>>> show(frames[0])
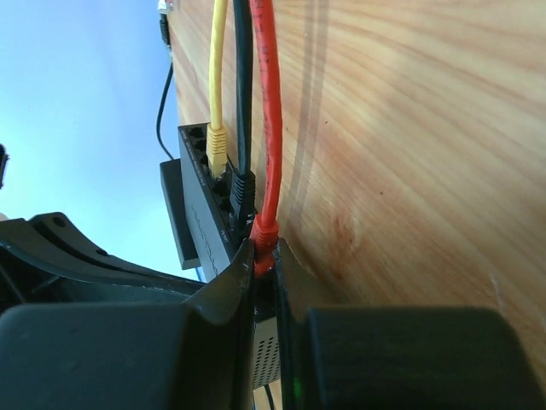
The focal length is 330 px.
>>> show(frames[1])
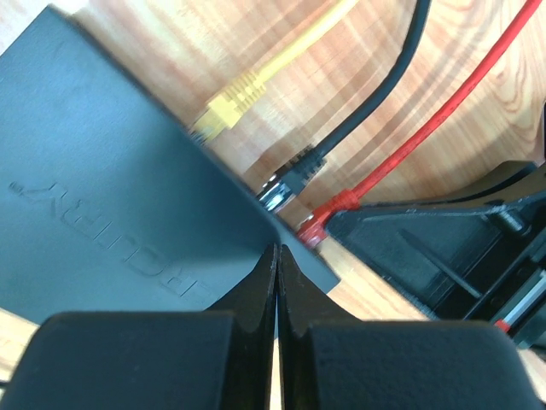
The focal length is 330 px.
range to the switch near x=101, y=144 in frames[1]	112 millimeters.
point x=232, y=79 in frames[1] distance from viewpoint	142 millimeters.
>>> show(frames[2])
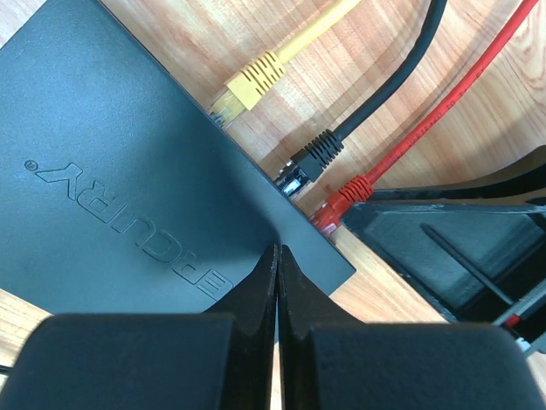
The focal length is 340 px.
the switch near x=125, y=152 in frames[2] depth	118 millimeters.
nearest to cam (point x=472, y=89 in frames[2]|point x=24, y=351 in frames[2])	Point x=24, y=351 in frames[2].
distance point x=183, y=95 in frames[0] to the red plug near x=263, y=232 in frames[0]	247 millimeters.
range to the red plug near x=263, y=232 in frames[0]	134 millimeters.
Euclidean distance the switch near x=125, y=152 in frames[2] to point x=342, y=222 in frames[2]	95 millimeters.
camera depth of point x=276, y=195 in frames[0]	125 millimeters.
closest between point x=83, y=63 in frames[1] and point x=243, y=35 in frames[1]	Point x=83, y=63 in frames[1].
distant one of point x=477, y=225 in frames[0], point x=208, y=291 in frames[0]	Point x=208, y=291 in frames[0].
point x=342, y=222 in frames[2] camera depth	158 millimeters.
